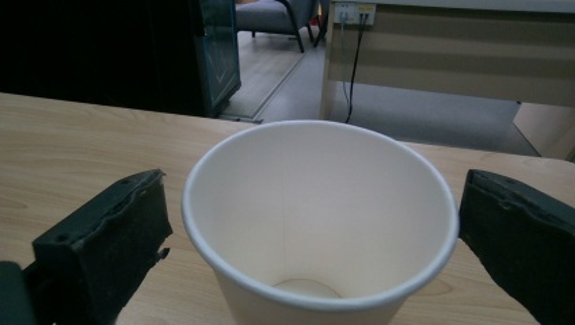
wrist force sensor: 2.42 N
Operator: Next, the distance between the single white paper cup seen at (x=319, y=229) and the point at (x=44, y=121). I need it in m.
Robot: Estimated: 0.396 m.
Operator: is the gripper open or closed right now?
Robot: open
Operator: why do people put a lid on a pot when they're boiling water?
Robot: it keeps the heat in so the water boils faster.
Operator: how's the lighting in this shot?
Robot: it's fairly dim indoor light, with the dark areas losing most of their detail.
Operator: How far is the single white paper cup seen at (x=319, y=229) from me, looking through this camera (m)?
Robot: It's 0.156 m away.
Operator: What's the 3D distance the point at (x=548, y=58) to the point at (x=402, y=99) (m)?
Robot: My estimate is 0.991 m.
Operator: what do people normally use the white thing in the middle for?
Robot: holding drinks
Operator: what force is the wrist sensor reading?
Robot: 2.42 N
